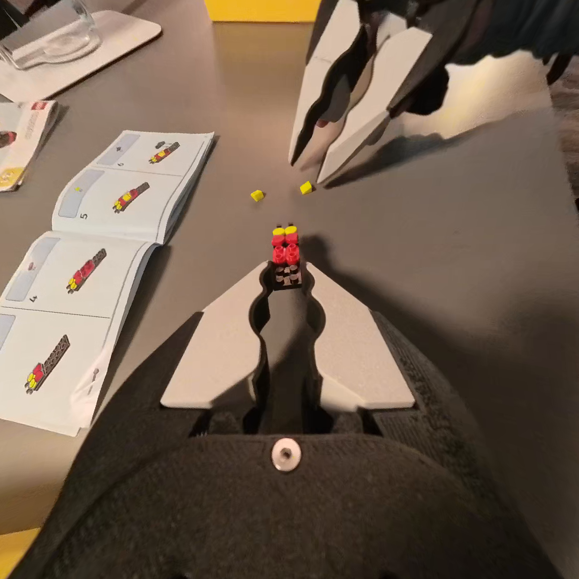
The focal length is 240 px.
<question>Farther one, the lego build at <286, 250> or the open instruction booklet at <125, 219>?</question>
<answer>the open instruction booklet</answer>
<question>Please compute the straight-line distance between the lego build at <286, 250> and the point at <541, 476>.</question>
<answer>17.5 cm</answer>
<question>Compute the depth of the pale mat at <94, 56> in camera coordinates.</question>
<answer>33.2 cm</answer>
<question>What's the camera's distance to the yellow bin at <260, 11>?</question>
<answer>33.8 cm</answer>
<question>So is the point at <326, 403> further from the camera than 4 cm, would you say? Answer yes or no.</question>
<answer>yes</answer>
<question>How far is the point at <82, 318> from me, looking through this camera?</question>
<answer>16.3 cm</answer>
